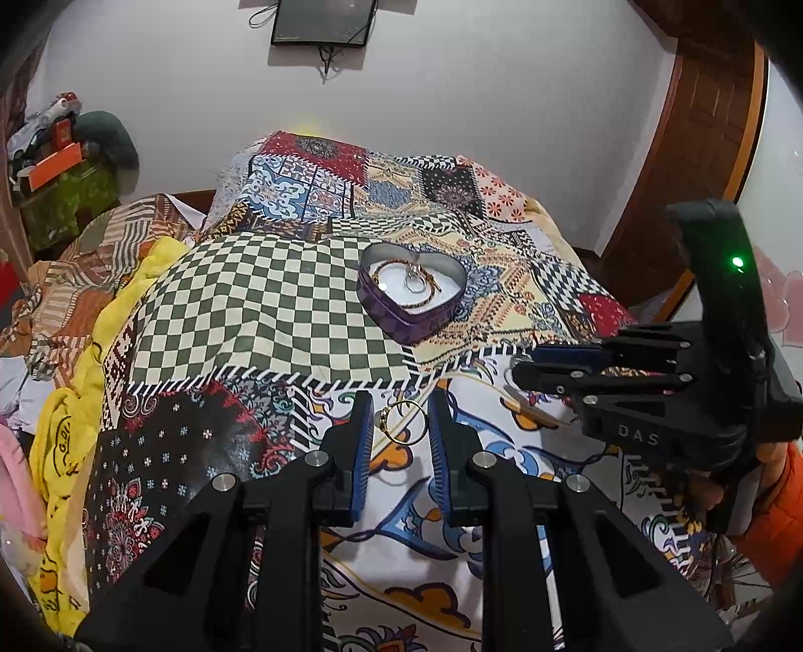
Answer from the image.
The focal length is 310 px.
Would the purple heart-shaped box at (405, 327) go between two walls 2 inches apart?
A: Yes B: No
B
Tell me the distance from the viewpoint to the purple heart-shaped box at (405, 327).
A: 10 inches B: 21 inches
A
